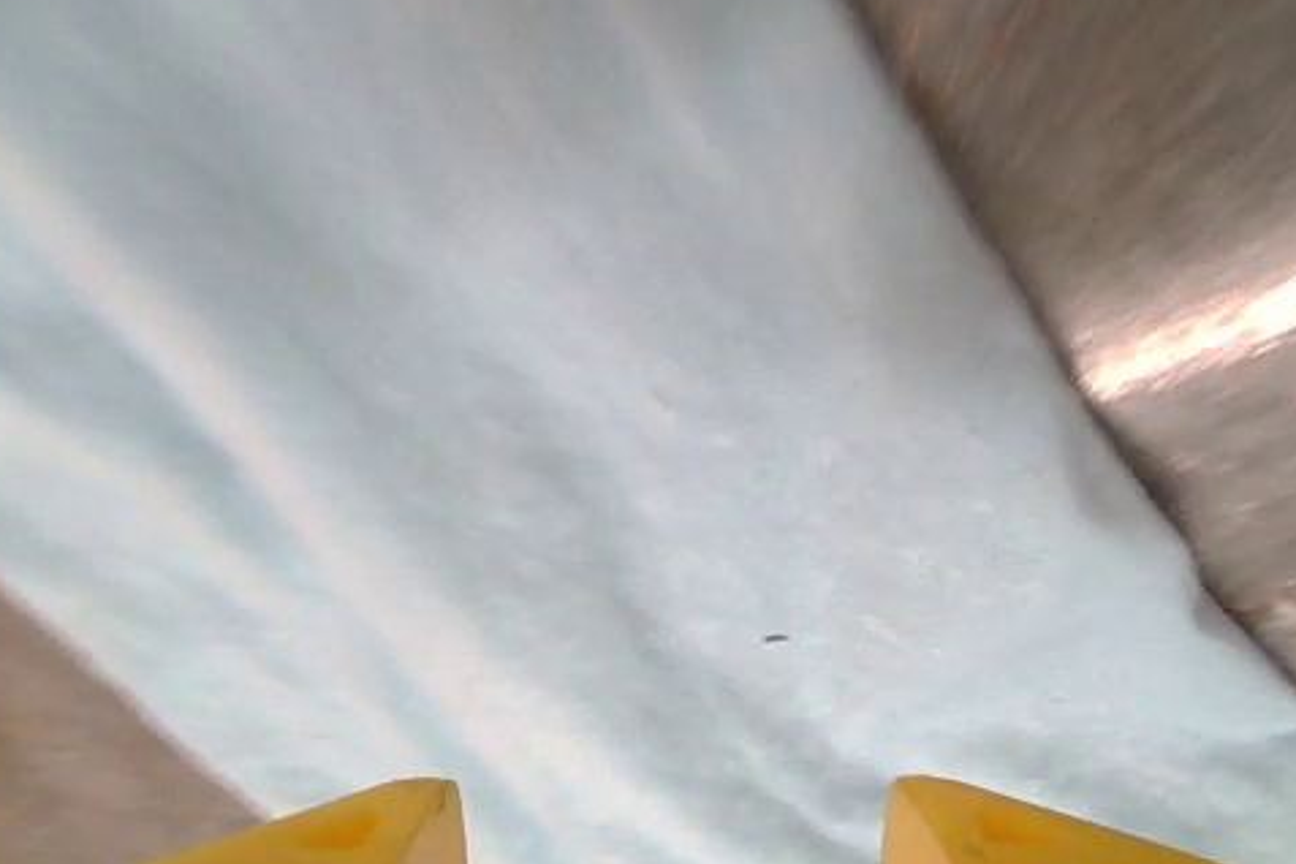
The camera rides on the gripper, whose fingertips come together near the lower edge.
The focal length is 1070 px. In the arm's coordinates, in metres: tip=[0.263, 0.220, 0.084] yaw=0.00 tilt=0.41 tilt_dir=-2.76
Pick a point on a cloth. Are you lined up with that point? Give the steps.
Cloth: pixel (400, 259)
Spot straight below the gripper: (854, 433)
Offset right in the image ≈ -0.068 m
Offset up in the image ≈ 0.015 m
Image right, in the arm's axes = (cos(yaw), sin(yaw)) = (cos(0.00), sin(0.00)) = (1.000, 0.000)
Image up, in the arm's axes = (-sin(yaw), cos(yaw)) = (0.000, 1.000)
Move = offset right · image right + offset up · image up = -0.068 · (1.000, 0.000) + 0.015 · (0.000, 1.000) = (-0.068, 0.015) m
Goal = tip + move = (0.263, 0.220) + (-0.068, 0.015) = (0.195, 0.235) m
Distance to move = √((-0.068)² + 0.015²) = 0.070 m
Lined up (within 0.02 m)? 0.070 ≥ 0.02, so no
